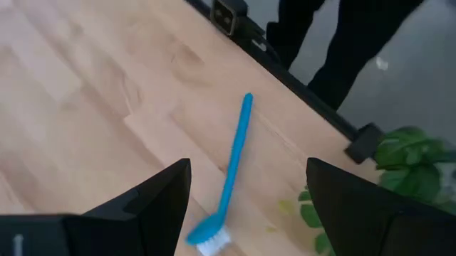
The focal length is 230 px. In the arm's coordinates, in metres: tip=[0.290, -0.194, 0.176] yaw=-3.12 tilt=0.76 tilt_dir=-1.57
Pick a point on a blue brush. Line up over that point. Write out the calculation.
Blue brush: pixel (209, 237)
Spot straight below the gripper: (236, 206)
Error right in the picture ≈ -0.029 m
Error up in the picture ≈ -0.032 m
Picture right, in the arm's axes = (cos(yaw), sin(yaw)) = (cos(-3.12), sin(-3.12)) = (-1.000, -0.022)
Picture up, in the arm's axes = (-sin(yaw), cos(yaw)) = (0.022, -1.000)
Move = error right · picture right + error up · picture up = -0.029 · (-1.000, -0.022) + (-0.032) · (0.022, -1.000) = (0.028, 0.033) m
Target = tip + move = (0.290, -0.194) + (0.028, 0.033) = (0.318, -0.161) m
Distance to move = √(0.028² + 0.033²) = 0.043 m
Lined up to begin with (within 0.02 m)? 0.043 ≥ 0.02, so no
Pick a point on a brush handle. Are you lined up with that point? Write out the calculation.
Brush handle: pixel (244, 117)
Spot straight below the gripper: (236, 206)
Error right in the picture ≈ 0.011 m
Error up in the picture ≈ 0.109 m
Picture right, in the arm's axes = (cos(yaw), sin(yaw)) = (cos(-3.12), sin(-3.12)) = (-1.000, -0.022)
Picture up, in the arm's axes = (-sin(yaw), cos(yaw)) = (0.022, -1.000)
Move = error right · picture right + error up · picture up = 0.011 · (-1.000, -0.022) + 0.109 · (0.022, -1.000) = (-0.009, -0.109) m
Target = tip + move = (0.290, -0.194) + (-0.009, -0.109) = (0.281, -0.303) m
Distance to move = √((-0.009)² + (-0.109)²) = 0.109 m
Lined up (within 0.02 m)? 0.109 ≥ 0.02, so no
